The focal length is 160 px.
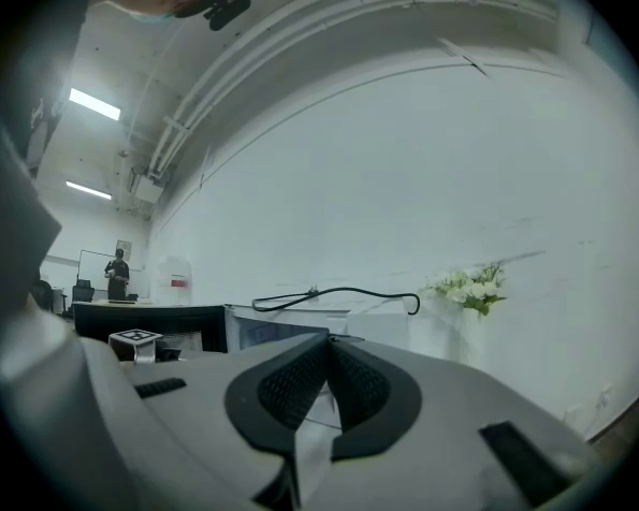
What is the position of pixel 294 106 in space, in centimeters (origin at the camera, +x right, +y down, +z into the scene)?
(-20.2, -113.5, 97.5)

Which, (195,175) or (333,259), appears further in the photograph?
(195,175)

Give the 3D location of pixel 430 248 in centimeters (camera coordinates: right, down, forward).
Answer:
(36.1, -2.2, 46.5)

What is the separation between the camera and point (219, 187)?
1.271m

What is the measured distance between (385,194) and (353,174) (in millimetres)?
174

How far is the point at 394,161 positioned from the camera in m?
0.561

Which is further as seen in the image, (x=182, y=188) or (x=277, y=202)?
(x=182, y=188)

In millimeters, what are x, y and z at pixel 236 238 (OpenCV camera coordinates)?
(-528, -105, 977)

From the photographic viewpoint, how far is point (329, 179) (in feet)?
2.294

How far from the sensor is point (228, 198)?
3.746 feet

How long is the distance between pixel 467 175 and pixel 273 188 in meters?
0.927

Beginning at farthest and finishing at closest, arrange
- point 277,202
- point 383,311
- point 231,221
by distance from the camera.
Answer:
point 231,221 > point 277,202 > point 383,311

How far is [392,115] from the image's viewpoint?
58.7cm

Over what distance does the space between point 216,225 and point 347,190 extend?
1.068 m

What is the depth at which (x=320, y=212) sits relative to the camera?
693mm

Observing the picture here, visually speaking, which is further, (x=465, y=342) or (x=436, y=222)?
(x=436, y=222)

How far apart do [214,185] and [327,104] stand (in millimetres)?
1223

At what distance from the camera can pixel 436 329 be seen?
1.336 ft

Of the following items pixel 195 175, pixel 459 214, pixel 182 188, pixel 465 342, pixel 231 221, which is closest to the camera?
pixel 465 342

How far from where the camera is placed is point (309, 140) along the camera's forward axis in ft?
2.663

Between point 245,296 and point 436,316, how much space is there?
2.915 ft

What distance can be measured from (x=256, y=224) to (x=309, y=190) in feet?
1.241

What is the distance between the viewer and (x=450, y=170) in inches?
17.70
